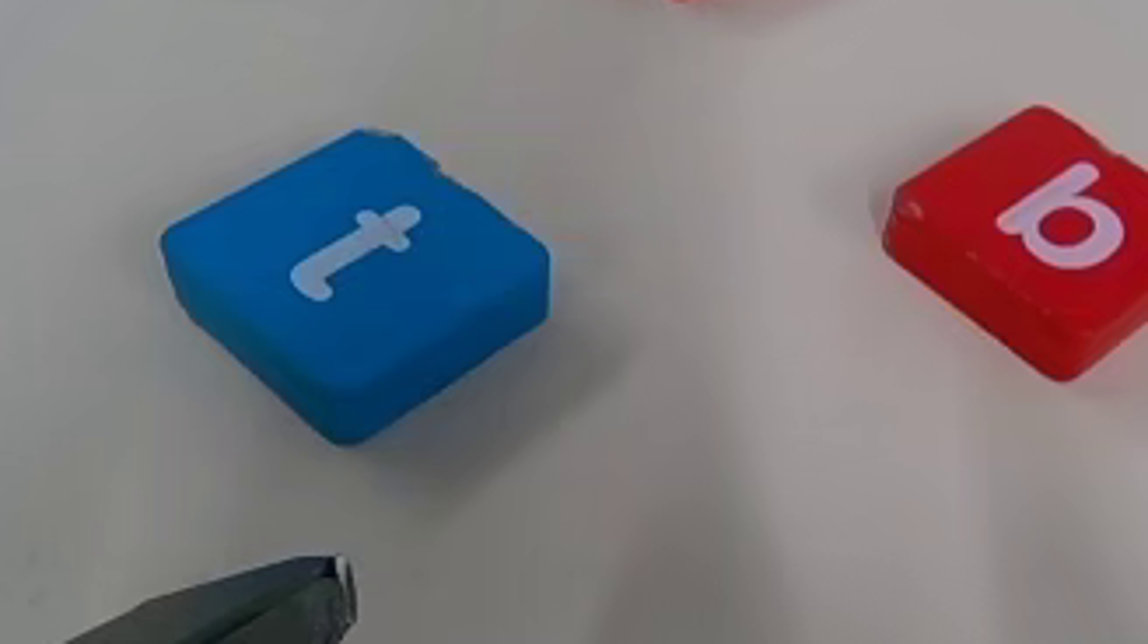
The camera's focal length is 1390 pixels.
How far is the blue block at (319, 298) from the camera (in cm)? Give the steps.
Actual size ≈ 3.1 cm
Endpoints: (234, 356), (473, 196)
Size in pixels = sqrt((473 - 234)^2 + (356 - 196)^2) = 288 px
Distance = focal length * actual size / size in pixels = 1390 * 3.1 / 288 = 15.0 cm
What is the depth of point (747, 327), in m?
0.163
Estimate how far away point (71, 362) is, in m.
0.144
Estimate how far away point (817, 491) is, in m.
0.151
